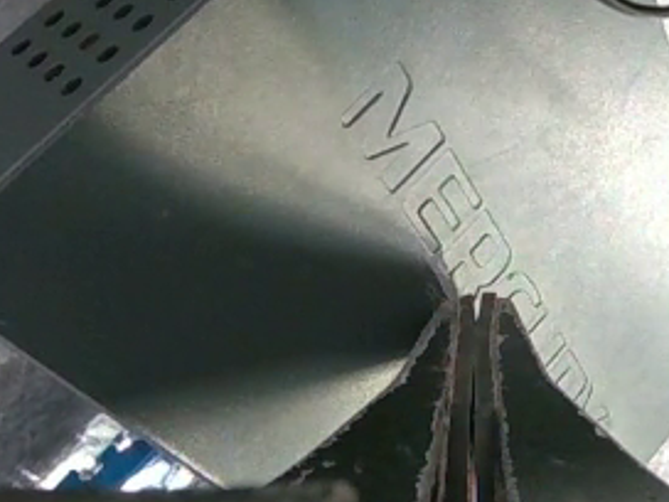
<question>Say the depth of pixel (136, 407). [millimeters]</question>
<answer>It's about 122 millimeters away.</answer>
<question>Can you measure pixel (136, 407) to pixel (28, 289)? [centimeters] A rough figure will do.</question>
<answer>My estimate is 2 centimeters.</answer>
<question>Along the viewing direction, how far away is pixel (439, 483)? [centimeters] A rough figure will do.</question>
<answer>About 8 centimeters.</answer>
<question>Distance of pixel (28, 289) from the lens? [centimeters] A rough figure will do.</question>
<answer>11 centimeters.</answer>
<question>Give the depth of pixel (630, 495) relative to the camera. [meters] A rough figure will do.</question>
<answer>It's roughly 0.08 meters from the lens.</answer>
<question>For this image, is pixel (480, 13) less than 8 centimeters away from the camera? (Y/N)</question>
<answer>N</answer>
